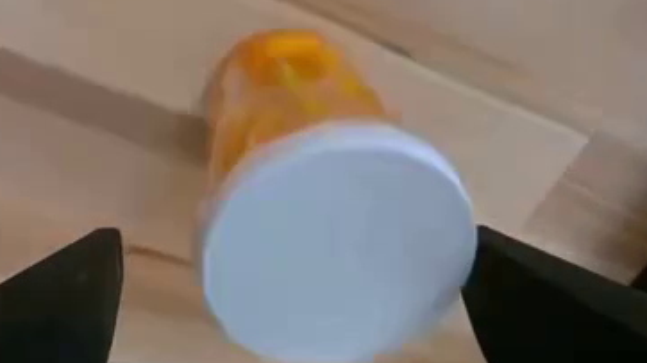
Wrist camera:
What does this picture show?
A translucent orange bottle with a white cap sits between two black gripper fingers, above a pale wooden surface.
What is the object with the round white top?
An orange pill bottle
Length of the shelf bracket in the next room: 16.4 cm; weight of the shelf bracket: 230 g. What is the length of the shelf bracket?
16.4 cm
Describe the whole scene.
An orange, see-through bottle with a wide white lid is in the middle of the view, with its lid toward the camera. Black gripper fingers reach in from the lower left and lower right. Behind it is a light wooden surface with some shadows, and the image is somewhat blurry.
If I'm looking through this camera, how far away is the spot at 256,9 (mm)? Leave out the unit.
135
